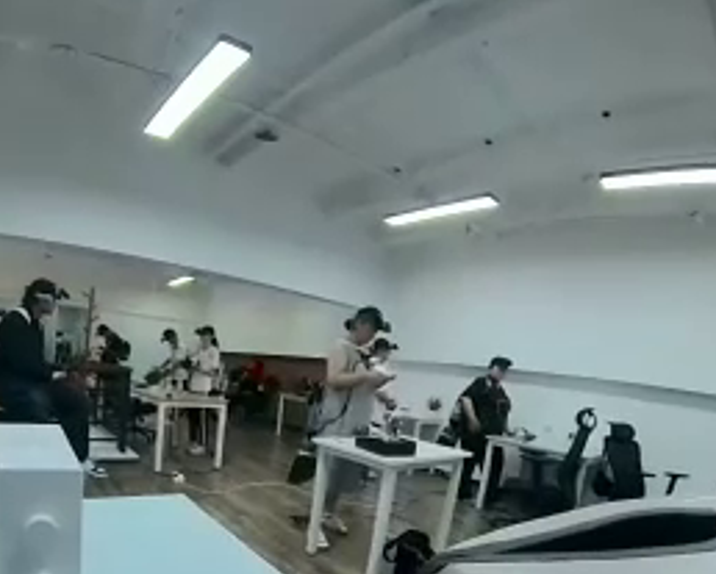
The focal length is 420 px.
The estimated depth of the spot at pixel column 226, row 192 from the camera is four hundred fifty-four centimetres.
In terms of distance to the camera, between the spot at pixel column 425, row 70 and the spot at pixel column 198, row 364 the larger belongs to the spot at pixel column 198, row 364.
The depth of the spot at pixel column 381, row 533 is one hundred ninety-seven centimetres.
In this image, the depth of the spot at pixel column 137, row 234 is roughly three hundred eighty centimetres.
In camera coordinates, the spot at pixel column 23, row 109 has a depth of three hundred seven centimetres.
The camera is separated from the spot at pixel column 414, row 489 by three hundred seventy-five centimetres.
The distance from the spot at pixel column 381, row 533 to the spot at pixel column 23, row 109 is four hundred forty centimetres.
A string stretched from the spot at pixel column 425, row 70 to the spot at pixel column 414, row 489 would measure three hundred fifty-one centimetres.
